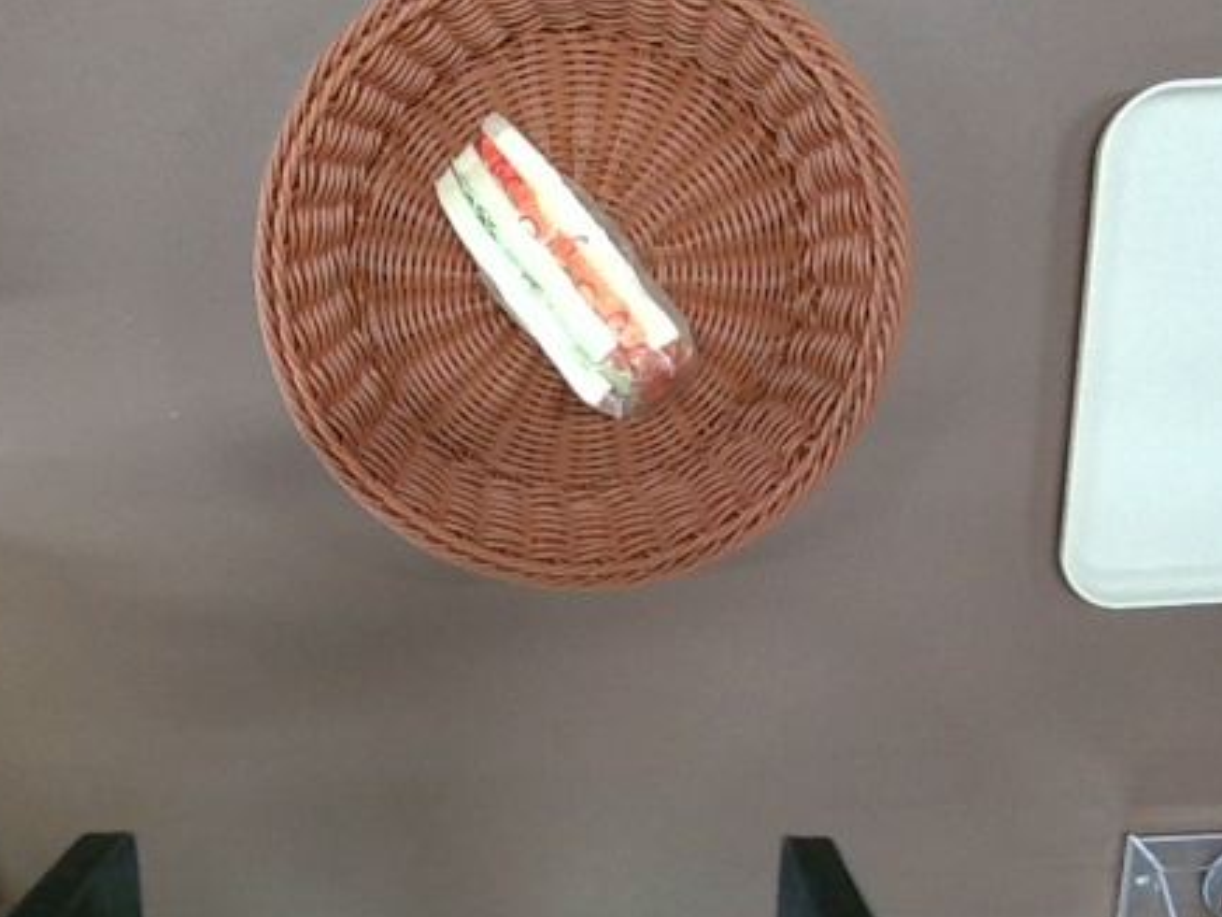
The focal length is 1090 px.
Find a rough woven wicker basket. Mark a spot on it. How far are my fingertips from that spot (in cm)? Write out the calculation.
Where the fingertips would meet: pixel (467, 853), depth: about 16.3 cm
Rough woven wicker basket: pixel (379, 422), depth: about 54.1 cm
Forward = object depth - fingertip depth = 54.1 - 16.3 = 37.8 cm
Right of the fingertips: about -7.2 cm
Down from the fingertips: about -9.4 cm
Straight-line distance = sqrt(forward^2 + right^2 + down^2) = sqrt(37.8^2 + (-7.2)^2 + (-9.4)^2) = 39.6 cm
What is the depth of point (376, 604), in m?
0.593
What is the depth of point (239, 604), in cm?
59.3
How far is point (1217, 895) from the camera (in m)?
0.633
